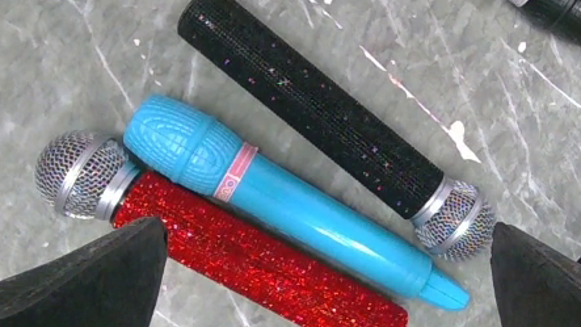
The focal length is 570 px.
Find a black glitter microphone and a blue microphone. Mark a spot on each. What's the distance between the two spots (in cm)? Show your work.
Black glitter microphone: pixel (446, 206), depth ~ 34.3 cm
Blue microphone: pixel (182, 143), depth ~ 32.2 cm
Offset in the image plane ~ 15.8 cm
Depth offset = 34.3 - 32.2 = 2.1 cm
Straight-line distance = sqrt(offset in the image plane**2 + depth offset**2) = sqrt(15.8**2 + 2.1**2) = 15.9 cm
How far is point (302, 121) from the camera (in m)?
0.346
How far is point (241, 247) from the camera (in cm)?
33.1
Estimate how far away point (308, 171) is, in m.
0.375
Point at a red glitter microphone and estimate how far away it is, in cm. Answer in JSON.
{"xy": [91, 180], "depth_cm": 30.9}
